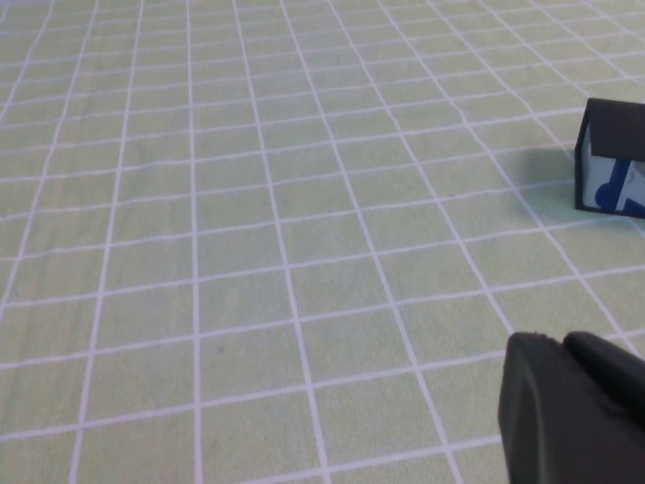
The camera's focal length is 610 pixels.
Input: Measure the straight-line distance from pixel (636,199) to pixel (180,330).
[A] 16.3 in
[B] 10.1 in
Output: B
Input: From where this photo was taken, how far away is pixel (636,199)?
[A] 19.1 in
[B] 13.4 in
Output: B
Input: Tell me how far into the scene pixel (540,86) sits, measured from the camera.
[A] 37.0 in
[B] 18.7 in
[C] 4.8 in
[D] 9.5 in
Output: B
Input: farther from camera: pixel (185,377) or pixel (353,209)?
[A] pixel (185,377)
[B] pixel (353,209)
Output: B
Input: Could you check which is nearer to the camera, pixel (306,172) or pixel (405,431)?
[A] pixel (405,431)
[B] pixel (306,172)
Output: A
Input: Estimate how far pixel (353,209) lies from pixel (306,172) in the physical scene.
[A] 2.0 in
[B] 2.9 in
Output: A
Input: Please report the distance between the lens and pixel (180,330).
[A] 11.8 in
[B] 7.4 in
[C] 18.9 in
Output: A
